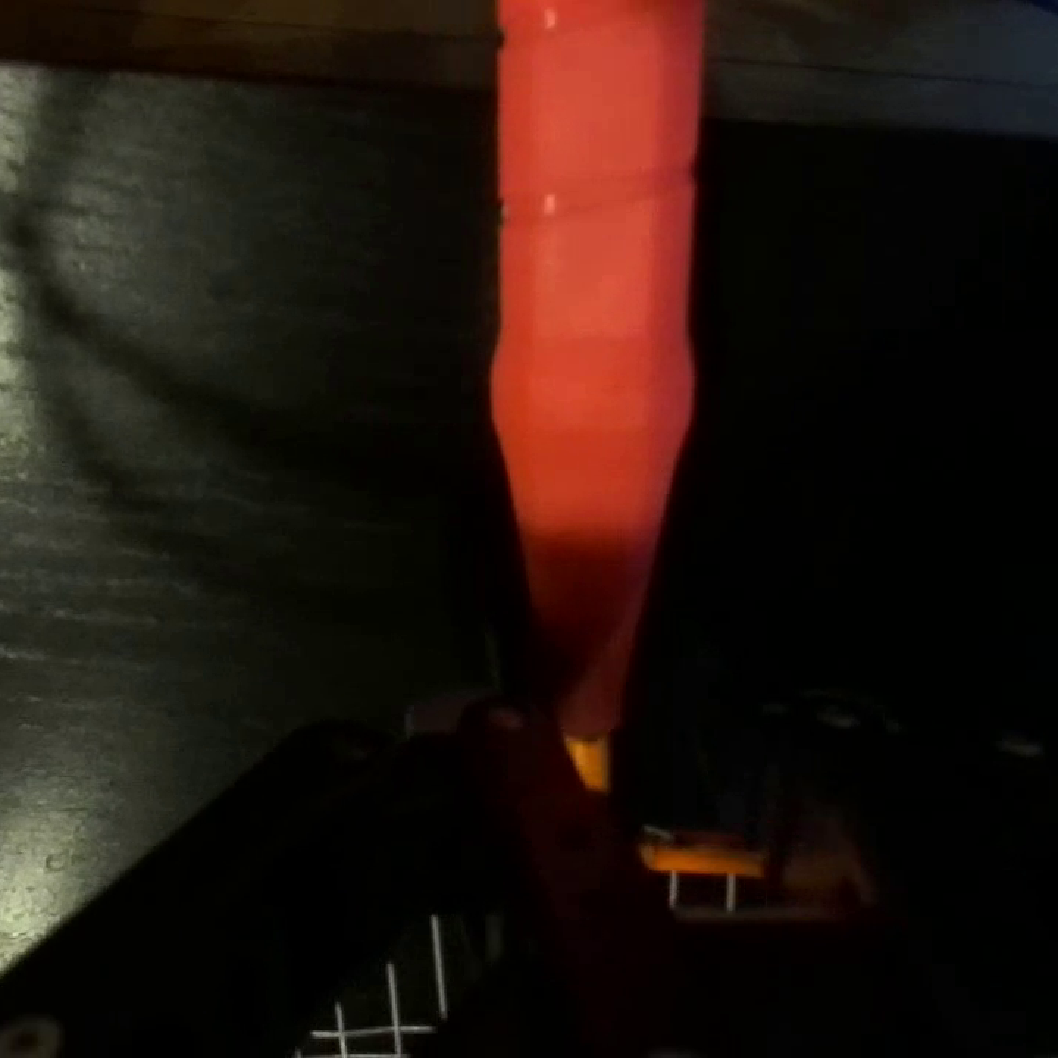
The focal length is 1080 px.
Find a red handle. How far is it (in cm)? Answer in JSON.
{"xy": [600, 56], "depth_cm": 12.2}
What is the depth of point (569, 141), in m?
0.126
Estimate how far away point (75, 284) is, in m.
0.157
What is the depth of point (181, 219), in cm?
15.4
